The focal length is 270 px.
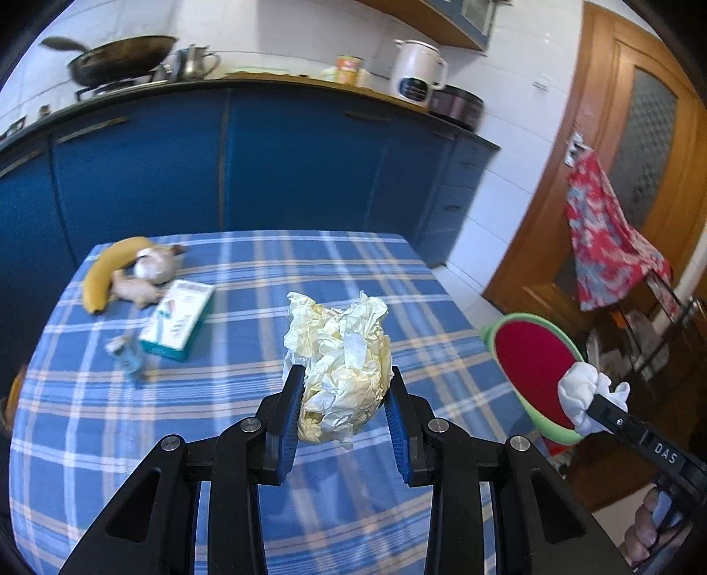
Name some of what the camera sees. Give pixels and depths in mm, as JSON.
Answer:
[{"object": "table", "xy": [228, 391], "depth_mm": 205}]

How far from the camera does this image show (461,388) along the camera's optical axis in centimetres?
25.5

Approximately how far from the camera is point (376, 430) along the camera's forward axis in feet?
0.68

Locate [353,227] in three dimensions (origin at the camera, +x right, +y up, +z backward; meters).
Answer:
(0.020, 0.246, -0.882)

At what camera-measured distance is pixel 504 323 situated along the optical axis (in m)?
0.40

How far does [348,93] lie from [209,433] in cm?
71.8

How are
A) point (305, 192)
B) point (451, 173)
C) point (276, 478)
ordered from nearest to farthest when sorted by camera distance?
point (276, 478), point (305, 192), point (451, 173)

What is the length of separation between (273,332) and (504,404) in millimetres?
258

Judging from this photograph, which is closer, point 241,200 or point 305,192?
point 241,200

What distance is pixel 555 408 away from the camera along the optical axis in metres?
0.38

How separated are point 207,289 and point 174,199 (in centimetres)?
36.0

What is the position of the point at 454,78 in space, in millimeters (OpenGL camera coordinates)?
(598, 1242, -1051)

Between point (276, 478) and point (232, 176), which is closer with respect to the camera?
point (276, 478)

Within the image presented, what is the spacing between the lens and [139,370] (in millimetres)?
190

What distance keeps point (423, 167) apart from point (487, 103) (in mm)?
706

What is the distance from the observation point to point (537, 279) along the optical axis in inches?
44.22

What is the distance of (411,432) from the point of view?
0.07 meters

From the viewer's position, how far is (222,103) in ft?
1.29
